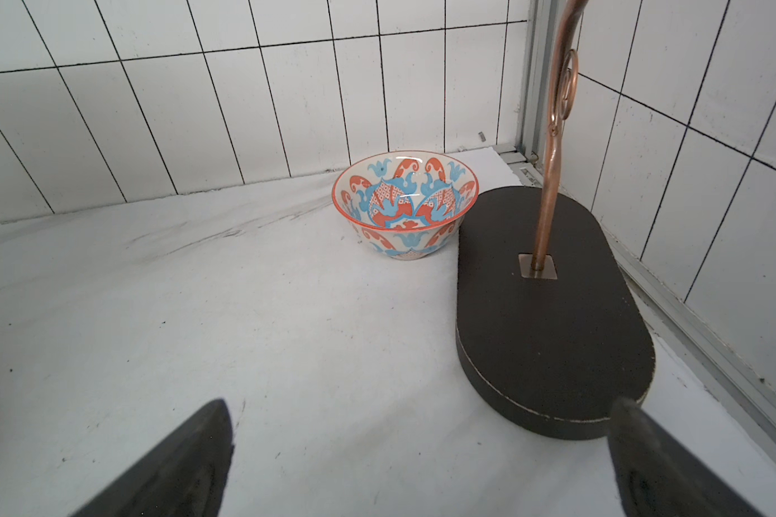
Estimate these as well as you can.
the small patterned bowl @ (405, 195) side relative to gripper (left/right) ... Left
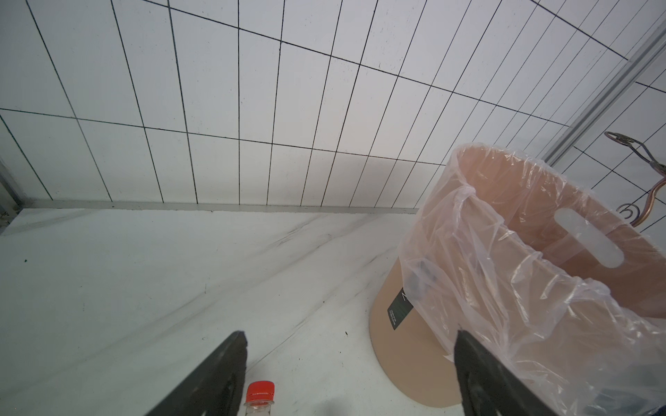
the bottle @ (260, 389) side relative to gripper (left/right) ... Left
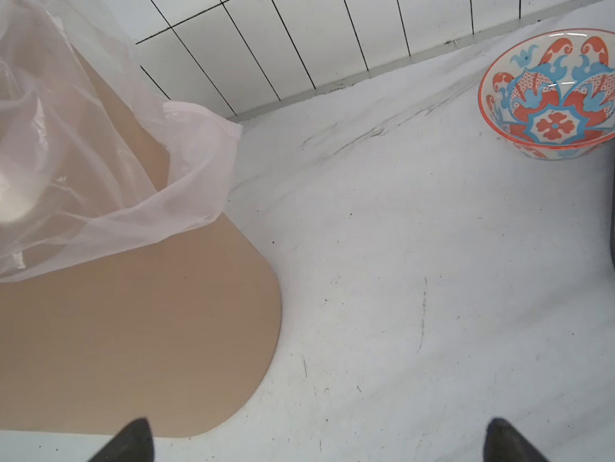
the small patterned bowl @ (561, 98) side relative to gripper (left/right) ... Right
